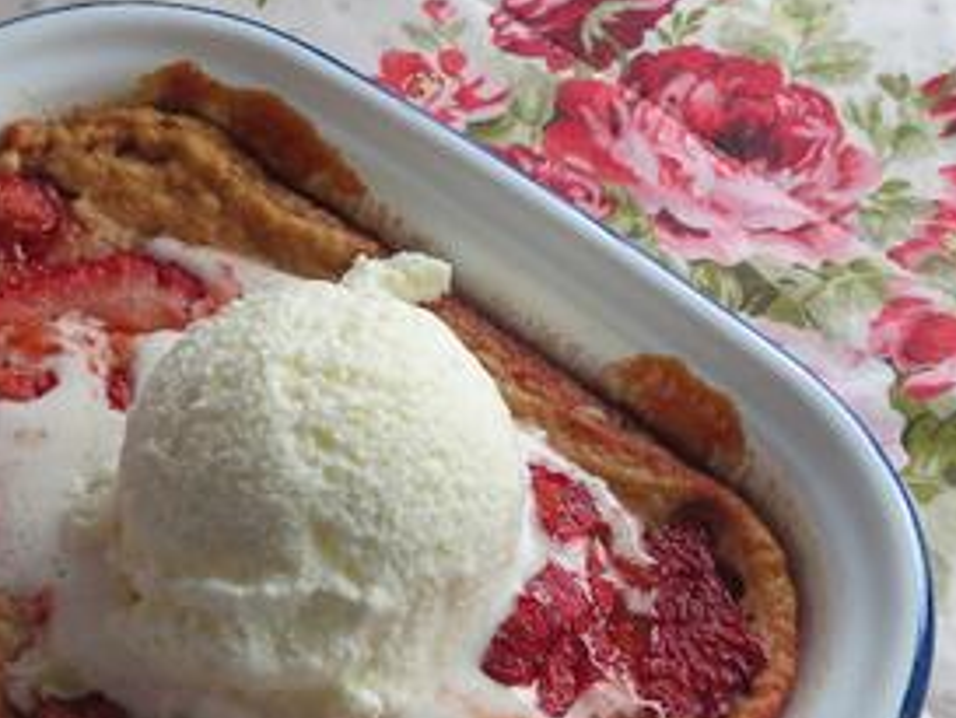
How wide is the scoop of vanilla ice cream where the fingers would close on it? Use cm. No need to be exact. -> roughly 6 cm
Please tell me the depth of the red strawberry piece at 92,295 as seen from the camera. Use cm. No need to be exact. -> roughly 37 cm
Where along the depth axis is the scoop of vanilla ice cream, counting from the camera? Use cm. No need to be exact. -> roughly 33 cm
